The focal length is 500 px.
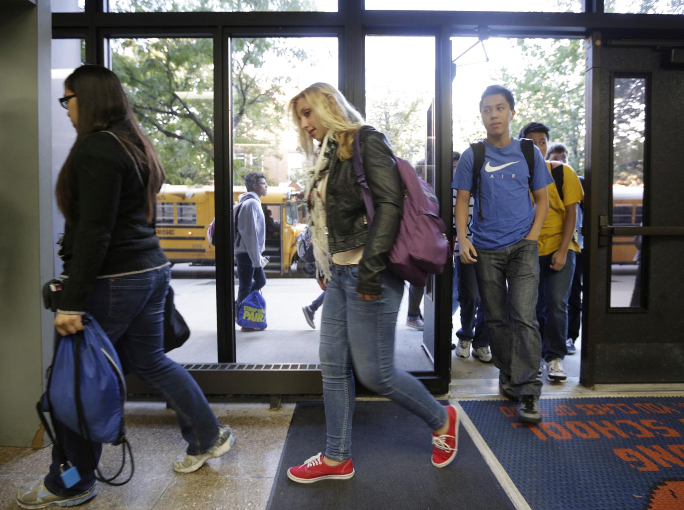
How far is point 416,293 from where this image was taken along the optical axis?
4.07 metres

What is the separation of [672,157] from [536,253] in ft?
4.49

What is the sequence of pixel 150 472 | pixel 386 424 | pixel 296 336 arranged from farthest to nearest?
pixel 296 336 > pixel 386 424 > pixel 150 472

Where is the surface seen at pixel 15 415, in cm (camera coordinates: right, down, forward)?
(-174, 86, 265)

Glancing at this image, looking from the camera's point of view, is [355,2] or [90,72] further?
[355,2]

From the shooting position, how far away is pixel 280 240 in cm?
450

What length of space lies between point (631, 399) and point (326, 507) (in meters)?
2.25

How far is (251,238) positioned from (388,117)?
1.61 meters

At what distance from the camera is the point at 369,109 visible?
3.32m

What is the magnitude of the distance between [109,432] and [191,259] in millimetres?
1979

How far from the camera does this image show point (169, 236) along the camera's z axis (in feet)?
11.1

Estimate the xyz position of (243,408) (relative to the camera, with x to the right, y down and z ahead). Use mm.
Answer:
(-629, 979, 3164)

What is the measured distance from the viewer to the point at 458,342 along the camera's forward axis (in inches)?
175

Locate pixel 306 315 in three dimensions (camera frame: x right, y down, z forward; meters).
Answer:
(-0.29, 0.50, 4.09)

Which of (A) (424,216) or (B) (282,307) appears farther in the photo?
(B) (282,307)

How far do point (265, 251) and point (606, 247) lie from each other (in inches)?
103

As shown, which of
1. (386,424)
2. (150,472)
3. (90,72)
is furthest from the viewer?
(386,424)

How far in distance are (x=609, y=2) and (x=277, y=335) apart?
3400mm

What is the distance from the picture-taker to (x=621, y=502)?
2.08m

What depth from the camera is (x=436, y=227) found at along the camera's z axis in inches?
81.5

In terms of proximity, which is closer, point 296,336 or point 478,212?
point 478,212

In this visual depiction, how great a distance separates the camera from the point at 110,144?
1.92 meters

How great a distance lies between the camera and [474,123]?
13.2 ft
